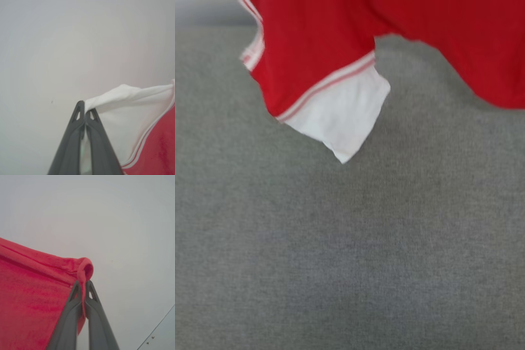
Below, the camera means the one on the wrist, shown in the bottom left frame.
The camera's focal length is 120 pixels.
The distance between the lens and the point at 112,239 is 0.380 metres.
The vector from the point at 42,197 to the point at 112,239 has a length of 0.255 metres.
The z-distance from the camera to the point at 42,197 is 0.363 metres.
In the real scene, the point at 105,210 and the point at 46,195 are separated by 0.189 metres, point to point.
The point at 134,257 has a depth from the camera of 0.377 metres.
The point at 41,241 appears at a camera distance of 0.384 metres.
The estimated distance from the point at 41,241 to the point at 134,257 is 0.299 metres.
